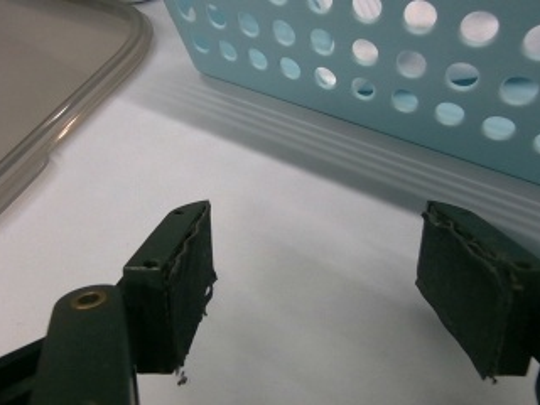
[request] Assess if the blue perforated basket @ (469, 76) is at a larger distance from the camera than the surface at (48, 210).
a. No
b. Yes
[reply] a. No
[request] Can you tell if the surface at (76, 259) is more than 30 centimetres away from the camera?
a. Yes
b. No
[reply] b. No
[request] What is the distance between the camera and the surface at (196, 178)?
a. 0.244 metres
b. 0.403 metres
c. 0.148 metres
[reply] c. 0.148 metres
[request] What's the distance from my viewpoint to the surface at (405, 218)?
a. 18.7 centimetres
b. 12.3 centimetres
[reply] b. 12.3 centimetres
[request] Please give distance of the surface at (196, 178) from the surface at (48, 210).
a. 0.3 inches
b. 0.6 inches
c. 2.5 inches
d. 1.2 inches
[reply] c. 2.5 inches
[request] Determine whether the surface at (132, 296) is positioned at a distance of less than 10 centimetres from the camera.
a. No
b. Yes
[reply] b. Yes
